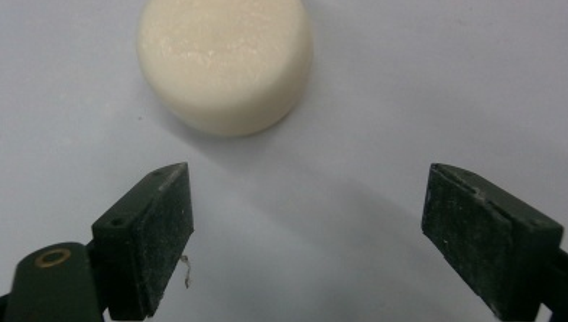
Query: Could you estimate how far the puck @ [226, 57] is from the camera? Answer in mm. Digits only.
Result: 107
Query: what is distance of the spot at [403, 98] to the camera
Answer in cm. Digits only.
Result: 13.4
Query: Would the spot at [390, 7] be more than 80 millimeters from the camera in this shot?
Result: Yes
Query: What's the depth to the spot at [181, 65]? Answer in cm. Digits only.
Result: 10.7
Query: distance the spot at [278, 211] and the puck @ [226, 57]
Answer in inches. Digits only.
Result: 2.5
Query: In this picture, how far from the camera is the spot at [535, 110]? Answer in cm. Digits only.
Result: 12.9
